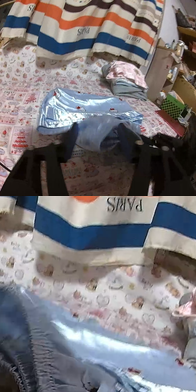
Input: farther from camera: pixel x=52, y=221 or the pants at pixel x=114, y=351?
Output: Of pixel x=52, y=221 and the pants at pixel x=114, y=351, the more distant from the viewpoint is pixel x=52, y=221.
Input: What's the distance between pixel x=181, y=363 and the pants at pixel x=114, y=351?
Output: Taking depth into account, pixel x=181, y=363 and the pants at pixel x=114, y=351 are 9.9 centimetres apart.
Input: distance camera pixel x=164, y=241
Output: The camera sees pixel x=164, y=241 at a depth of 44.7 centimetres.
